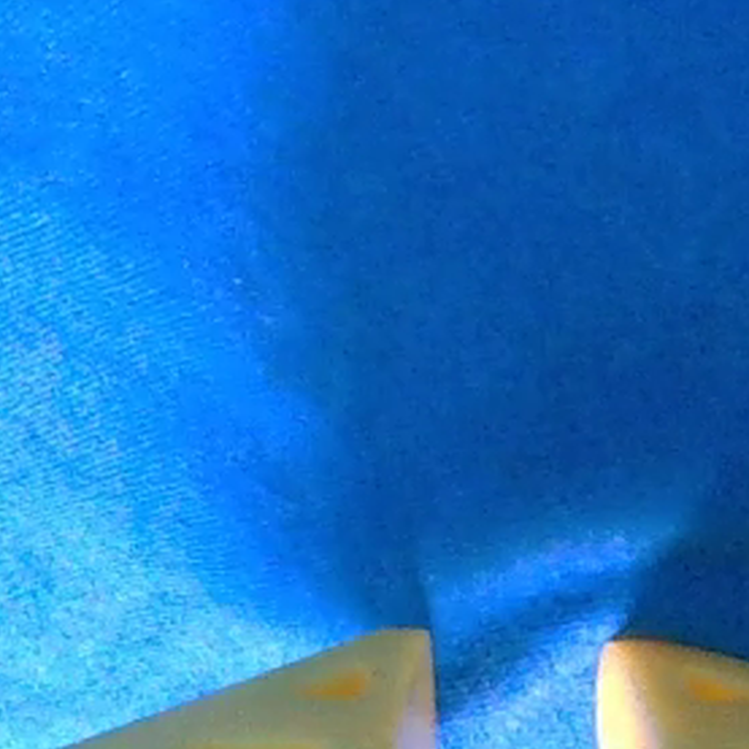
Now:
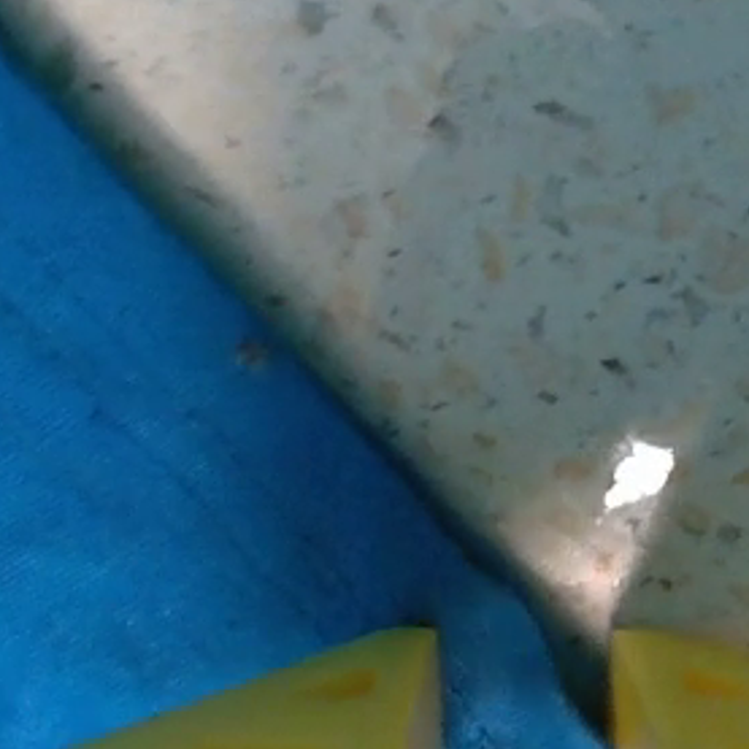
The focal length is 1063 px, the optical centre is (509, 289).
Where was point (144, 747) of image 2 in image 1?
on the gripper
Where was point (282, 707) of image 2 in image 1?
on the gripper
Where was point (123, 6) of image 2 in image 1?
out of view
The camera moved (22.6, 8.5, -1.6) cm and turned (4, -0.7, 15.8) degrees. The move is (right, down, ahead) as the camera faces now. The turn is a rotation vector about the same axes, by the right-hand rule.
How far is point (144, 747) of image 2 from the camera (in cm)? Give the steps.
Match in image 1: it moves with the camera, so can't triangulate
Depth ≈ 6.9 cm
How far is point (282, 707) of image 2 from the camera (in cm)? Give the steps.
Match in image 1: it moves with the camera, so can't triangulate
Depth ≈ 7.5 cm
